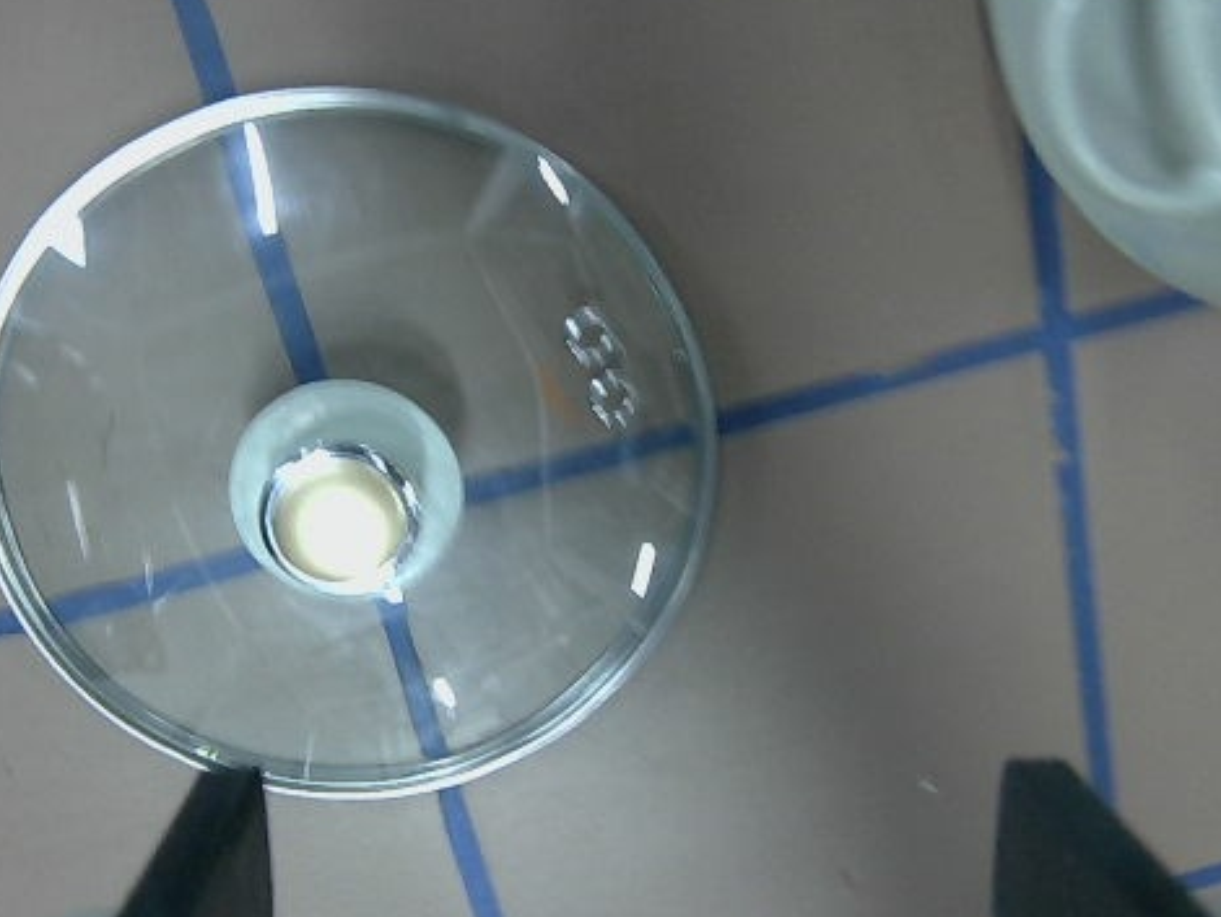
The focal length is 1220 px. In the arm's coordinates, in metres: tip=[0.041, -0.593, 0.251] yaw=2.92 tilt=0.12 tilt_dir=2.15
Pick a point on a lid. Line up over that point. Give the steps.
Lid: pixel (341, 403)
Where the gripper would land: (527, 397)
Error right in the picture: about -0.055 m
Error up in the picture: about 0.009 m
Picture right, in the arm's axes = (cos(yaw), sin(yaw)) = (cos(2.92), sin(2.92)) = (-0.976, 0.220)
Picture up, in the arm's axes = (-sin(yaw), cos(yaw)) = (-0.220, -0.976)
Move = error right * picture right + error up * picture up = -0.055 * (-0.976, 0.220) + 0.009 * (-0.220, -0.976) = (0.052, -0.021) m
New position = tip + move = (0.041, -0.593) + (0.052, -0.021) = (0.093, -0.614) m
Distance to move = sqrt(0.052^2 + (-0.021)^2) = 0.056 m
Lined up before moving (within 0.02 m)? 0.056 >= 0.02, so no
